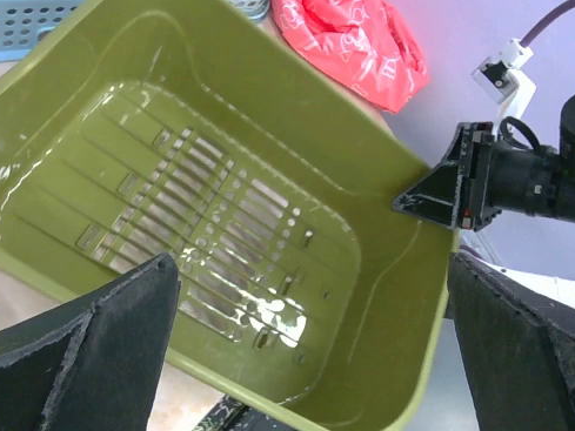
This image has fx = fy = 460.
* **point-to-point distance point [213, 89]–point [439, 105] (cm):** 47.3
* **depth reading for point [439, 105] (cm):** 80.0
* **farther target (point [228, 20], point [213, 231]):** point [213, 231]
